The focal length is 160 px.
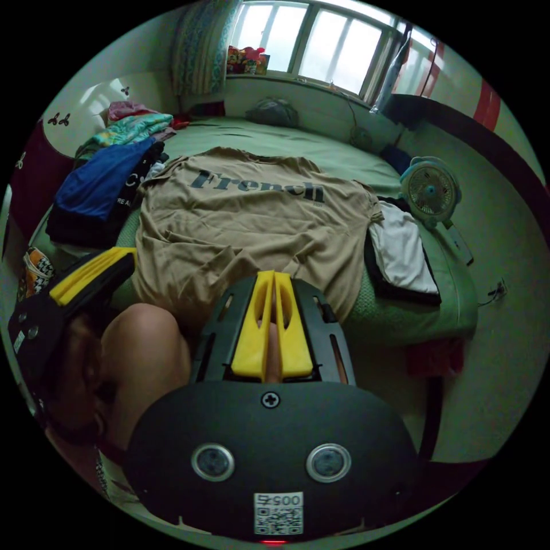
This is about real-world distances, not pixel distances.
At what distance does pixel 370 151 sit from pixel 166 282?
5.869 feet

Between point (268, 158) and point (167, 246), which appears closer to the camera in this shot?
point (167, 246)

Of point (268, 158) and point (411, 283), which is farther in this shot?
point (268, 158)

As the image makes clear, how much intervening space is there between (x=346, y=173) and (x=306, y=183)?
11.44 inches

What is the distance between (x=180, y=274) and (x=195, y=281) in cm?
4.2

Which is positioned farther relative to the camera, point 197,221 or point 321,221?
point 321,221

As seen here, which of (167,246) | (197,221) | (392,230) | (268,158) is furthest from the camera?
(268,158)

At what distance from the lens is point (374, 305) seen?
0.28m

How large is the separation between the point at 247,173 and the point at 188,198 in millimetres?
198

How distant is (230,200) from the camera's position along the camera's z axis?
1.144 ft

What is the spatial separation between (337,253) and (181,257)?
312 mm

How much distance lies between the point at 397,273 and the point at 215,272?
0.37 metres

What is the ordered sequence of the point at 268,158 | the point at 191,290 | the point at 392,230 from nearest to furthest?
the point at 191,290
the point at 392,230
the point at 268,158

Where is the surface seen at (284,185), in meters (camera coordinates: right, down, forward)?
(0.021, -0.268, 0.413)

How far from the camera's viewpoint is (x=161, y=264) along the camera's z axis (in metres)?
0.26

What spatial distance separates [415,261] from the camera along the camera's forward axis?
33.2 centimetres

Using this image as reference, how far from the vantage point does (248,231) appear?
0.33 m

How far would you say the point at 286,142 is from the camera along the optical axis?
2.252 feet

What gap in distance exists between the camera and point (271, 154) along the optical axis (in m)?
0.53

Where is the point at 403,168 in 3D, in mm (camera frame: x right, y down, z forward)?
(1054, -932, 893)

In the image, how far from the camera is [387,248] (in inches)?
12.20

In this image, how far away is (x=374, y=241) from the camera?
1.080ft

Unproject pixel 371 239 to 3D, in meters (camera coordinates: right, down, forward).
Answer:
(0.227, -0.098, 0.340)
